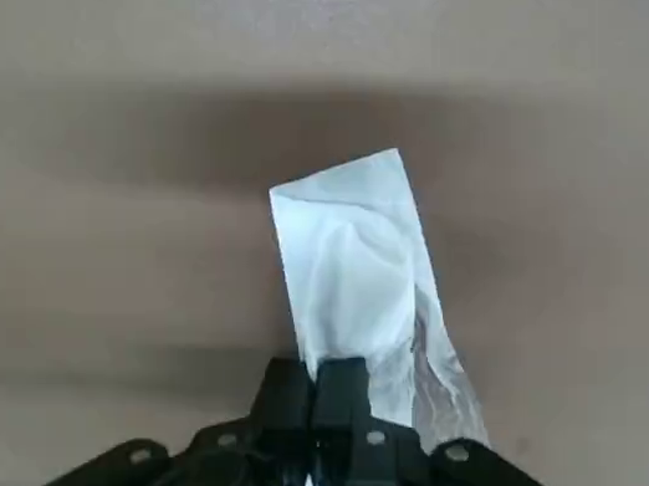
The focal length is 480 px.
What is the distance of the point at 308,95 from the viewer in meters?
0.140

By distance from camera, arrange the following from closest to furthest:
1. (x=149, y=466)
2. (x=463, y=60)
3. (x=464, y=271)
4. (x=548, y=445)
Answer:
(x=149, y=466), (x=463, y=60), (x=464, y=271), (x=548, y=445)

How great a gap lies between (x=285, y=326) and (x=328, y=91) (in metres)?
0.080

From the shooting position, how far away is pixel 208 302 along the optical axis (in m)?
0.167

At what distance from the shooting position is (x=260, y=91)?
14.1cm

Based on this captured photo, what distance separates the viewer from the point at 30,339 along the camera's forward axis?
175 millimetres

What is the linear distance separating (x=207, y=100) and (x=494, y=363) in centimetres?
13.2

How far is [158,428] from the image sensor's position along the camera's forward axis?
0.187 metres

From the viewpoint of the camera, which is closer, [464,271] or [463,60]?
[463,60]

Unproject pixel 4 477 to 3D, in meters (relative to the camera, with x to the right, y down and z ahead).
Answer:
(-0.128, 0.094, 0.199)

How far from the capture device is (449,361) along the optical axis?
0.171 meters

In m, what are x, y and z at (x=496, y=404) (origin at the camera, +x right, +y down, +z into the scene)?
(0.065, 0.061, 0.178)

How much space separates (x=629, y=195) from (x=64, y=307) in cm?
19.2

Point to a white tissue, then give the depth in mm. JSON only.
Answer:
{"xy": [363, 267], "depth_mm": 154}

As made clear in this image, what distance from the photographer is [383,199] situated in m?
0.153

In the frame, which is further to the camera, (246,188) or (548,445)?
(548,445)

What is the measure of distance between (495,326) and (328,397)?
0.241 feet

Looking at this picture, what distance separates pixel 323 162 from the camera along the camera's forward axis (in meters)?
0.148
